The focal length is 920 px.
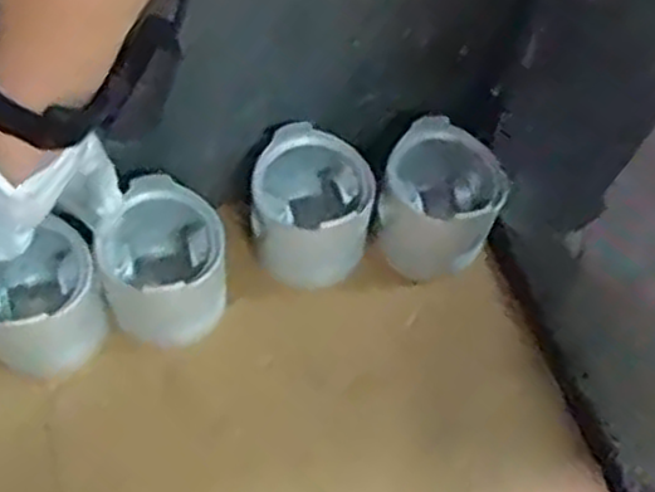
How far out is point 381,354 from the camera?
2.157ft

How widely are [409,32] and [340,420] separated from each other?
0.872 ft

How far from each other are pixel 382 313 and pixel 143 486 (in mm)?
203

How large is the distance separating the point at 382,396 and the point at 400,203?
0.14m

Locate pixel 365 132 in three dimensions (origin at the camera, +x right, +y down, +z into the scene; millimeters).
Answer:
(28, -85, 679)

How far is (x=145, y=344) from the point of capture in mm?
659

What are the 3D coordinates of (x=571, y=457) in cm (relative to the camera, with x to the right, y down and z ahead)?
(15.9, 13.7, 61.8)

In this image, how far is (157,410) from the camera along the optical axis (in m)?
0.64

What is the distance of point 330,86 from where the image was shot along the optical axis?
633 mm

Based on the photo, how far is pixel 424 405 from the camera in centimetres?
63.5

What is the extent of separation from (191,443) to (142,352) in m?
0.07

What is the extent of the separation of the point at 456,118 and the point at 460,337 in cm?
15.6

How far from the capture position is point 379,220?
26.21 inches

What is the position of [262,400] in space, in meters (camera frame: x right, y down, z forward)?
(-0.046, 0.106, 0.645)

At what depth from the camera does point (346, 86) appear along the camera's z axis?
2.087ft

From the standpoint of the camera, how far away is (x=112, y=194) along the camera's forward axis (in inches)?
22.55

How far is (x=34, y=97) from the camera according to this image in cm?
43.3

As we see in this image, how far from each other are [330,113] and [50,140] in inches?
9.54
